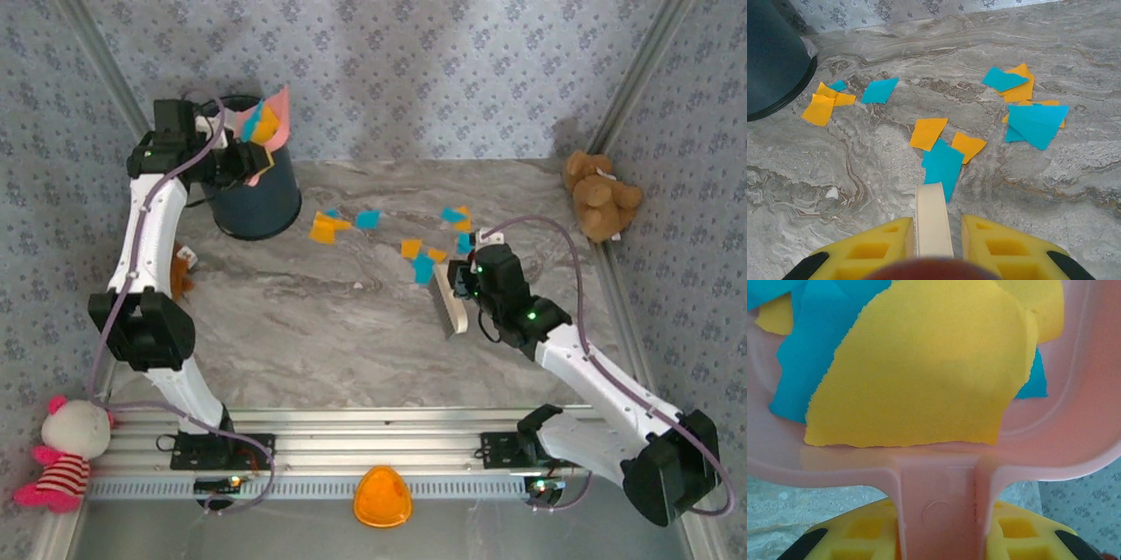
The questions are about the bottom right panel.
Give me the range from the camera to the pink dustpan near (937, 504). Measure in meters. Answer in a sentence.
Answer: The distance from the camera to the pink dustpan near (937, 504) is 0.068 meters.
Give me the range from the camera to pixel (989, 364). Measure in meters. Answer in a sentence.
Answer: The distance from the camera to pixel (989, 364) is 0.081 meters.
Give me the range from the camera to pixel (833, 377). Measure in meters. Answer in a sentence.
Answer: The distance from the camera to pixel (833, 377) is 0.078 meters.
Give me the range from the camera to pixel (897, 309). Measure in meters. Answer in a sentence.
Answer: The distance from the camera to pixel (897, 309) is 0.077 meters.
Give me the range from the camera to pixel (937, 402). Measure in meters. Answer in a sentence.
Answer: The distance from the camera to pixel (937, 402) is 0.082 meters.
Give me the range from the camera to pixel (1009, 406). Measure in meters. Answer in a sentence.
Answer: The distance from the camera to pixel (1009, 406) is 0.095 meters.
